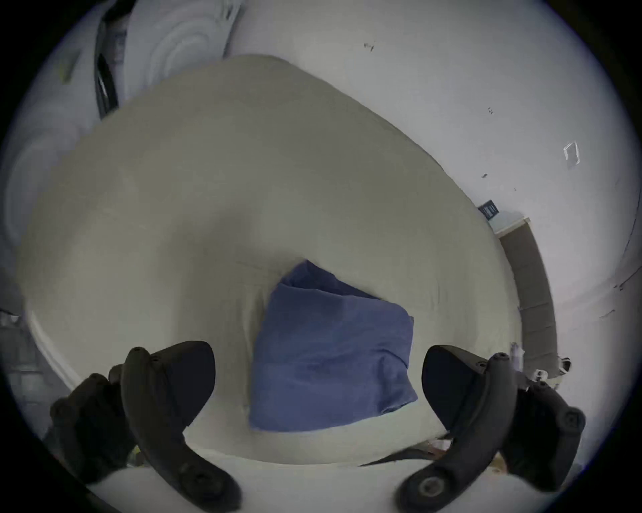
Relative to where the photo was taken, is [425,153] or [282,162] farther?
[425,153]

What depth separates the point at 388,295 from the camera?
289 millimetres

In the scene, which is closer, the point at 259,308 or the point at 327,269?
the point at 259,308

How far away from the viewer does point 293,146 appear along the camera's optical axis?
0.315 m

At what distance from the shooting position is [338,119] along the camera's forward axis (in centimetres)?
46.1

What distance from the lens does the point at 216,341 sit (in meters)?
0.158

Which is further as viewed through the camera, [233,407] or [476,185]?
[476,185]

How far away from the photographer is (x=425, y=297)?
33.4 cm

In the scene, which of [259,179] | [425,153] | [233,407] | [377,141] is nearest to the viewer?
[233,407]

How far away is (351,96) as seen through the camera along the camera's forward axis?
68.1 centimetres

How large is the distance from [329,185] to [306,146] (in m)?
0.104

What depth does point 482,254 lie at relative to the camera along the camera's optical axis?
2.152ft

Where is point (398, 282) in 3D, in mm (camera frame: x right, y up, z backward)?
(133, -44, -310)

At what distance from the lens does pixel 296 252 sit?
24.0 cm

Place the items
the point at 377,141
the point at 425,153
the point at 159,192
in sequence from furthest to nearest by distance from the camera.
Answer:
1. the point at 425,153
2. the point at 377,141
3. the point at 159,192

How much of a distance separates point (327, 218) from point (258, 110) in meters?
0.301

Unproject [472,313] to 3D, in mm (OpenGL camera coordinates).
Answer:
(441, -165, -424)

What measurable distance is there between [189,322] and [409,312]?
1.046 feet

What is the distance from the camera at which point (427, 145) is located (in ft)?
2.623

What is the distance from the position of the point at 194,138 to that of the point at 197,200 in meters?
0.132

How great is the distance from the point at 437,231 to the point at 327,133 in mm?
391

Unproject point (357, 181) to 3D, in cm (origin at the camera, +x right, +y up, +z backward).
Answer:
(7.3, 15.5, -36.4)

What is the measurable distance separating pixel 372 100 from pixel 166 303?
3.407 feet
